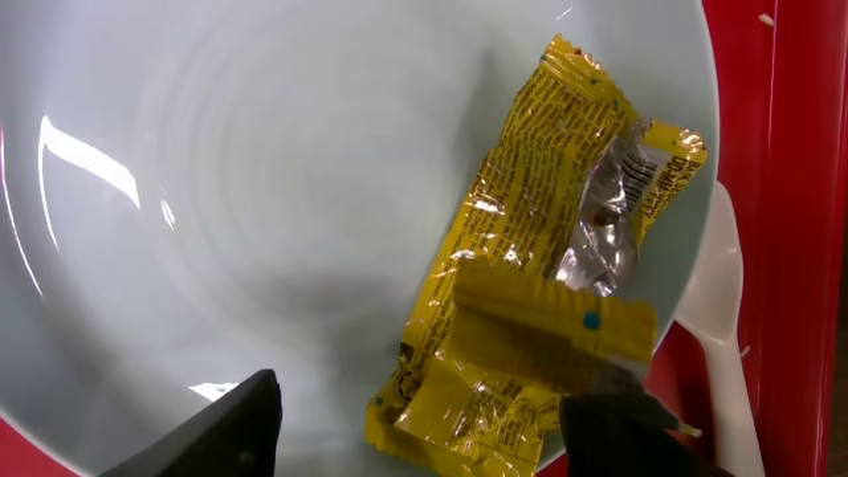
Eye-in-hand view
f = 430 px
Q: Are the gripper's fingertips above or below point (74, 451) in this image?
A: above
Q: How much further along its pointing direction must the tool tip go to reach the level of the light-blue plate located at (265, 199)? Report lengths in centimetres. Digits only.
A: 3.3
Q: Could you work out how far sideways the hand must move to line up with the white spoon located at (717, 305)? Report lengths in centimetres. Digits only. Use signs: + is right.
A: +9.6
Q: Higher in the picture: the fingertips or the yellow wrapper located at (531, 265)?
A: the yellow wrapper located at (531, 265)
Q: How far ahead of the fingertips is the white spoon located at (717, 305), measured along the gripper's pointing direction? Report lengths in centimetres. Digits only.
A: 4.5
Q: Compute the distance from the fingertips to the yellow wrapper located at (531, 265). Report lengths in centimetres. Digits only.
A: 4.2
